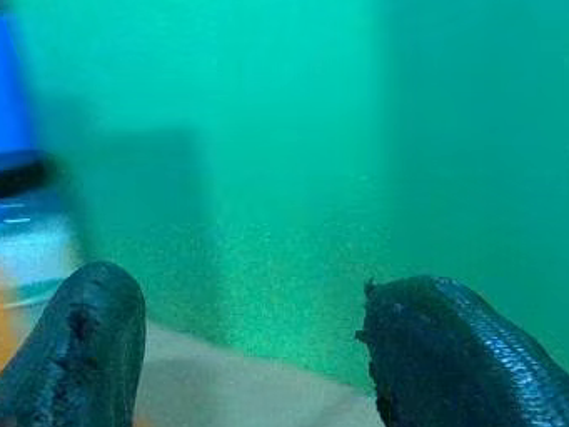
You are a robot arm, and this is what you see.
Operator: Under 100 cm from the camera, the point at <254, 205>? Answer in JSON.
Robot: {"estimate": true}
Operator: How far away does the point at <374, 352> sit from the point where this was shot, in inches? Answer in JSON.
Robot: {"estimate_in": 3.9}
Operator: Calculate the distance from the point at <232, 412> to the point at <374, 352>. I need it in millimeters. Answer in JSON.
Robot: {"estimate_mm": 380}
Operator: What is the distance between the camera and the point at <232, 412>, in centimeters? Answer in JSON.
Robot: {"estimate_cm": 45.7}
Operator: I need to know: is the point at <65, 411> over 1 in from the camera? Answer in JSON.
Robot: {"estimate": true}
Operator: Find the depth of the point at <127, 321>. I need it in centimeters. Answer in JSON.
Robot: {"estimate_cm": 8.7}
